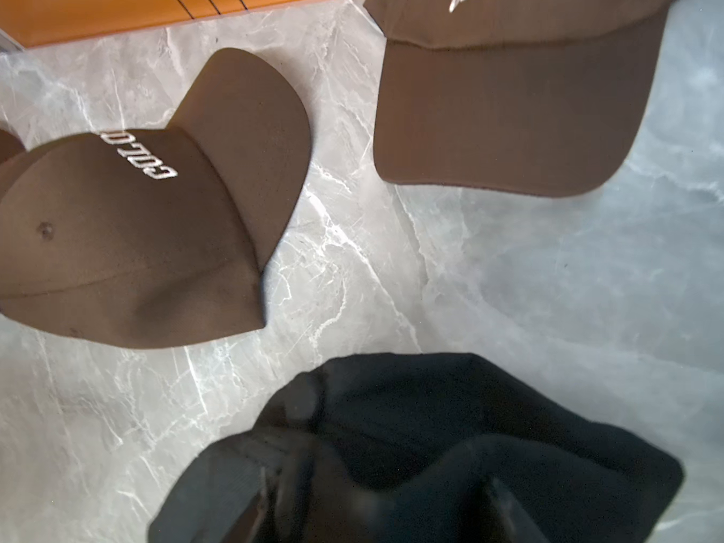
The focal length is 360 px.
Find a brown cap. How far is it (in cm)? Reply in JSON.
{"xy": [520, 63], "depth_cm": 19.0}
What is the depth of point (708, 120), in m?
0.189
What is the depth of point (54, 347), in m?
0.291
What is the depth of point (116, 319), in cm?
20.0
